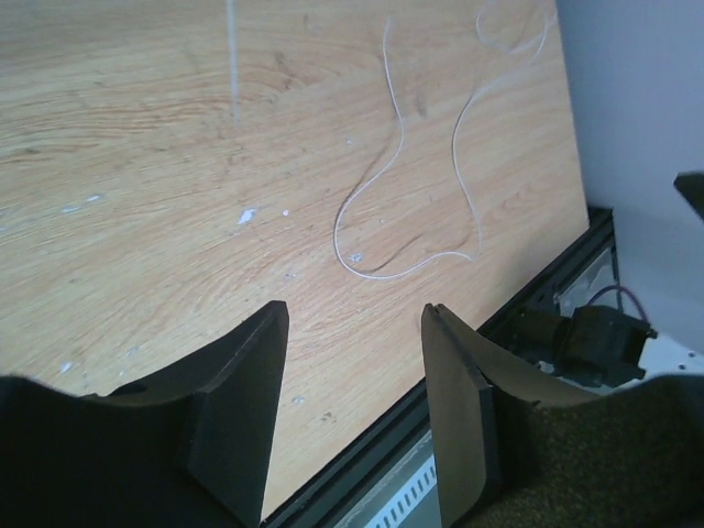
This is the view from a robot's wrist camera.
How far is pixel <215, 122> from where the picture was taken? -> 31.8 cm
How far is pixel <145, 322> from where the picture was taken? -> 30.0 cm
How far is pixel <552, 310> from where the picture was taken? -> 62.3 cm
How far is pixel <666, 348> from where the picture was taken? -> 45.1 cm
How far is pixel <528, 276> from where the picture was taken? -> 59.3 cm
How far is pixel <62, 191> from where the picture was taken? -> 26.5 cm
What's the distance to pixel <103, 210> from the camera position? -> 28.0 cm
